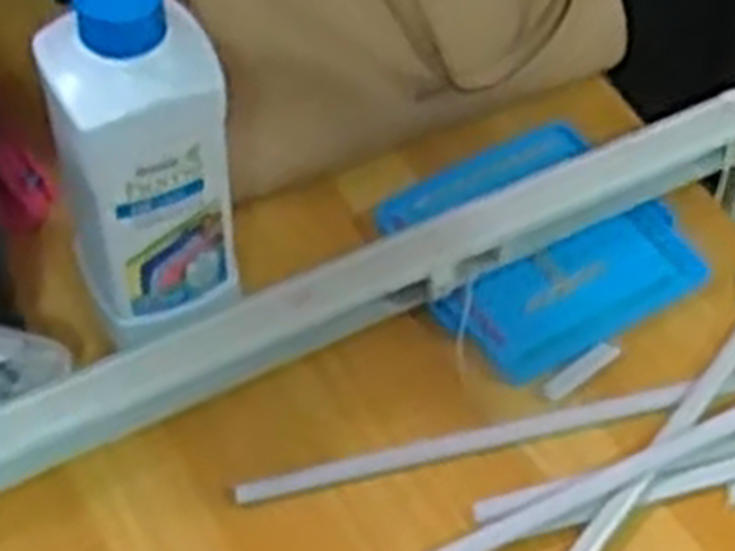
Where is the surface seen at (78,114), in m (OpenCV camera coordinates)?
(-0.134, -0.075, 0.686)

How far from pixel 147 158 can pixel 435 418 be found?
215 mm

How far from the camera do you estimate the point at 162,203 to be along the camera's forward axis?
28.82 inches

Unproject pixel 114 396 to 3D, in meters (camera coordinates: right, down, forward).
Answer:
(-0.134, 0.064, 0.782)

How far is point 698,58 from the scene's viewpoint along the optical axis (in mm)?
1036

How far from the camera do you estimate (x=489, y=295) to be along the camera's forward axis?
33.07 inches

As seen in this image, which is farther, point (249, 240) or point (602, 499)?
point (249, 240)

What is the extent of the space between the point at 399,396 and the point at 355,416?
0.089 ft

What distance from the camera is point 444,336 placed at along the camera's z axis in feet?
2.700

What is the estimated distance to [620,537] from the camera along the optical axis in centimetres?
75.5

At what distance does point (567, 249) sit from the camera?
865mm

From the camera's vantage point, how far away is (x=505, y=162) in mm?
901

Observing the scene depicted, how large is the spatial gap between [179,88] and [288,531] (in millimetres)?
236

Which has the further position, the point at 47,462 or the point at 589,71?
the point at 589,71

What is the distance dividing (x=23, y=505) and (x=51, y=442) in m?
0.035

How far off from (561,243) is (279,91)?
18.8 cm

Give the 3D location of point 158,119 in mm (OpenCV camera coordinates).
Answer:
(-99, -74, 697)

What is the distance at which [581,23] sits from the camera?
0.909 m

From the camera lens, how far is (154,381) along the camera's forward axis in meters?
0.789

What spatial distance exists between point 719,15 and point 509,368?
0.359 m
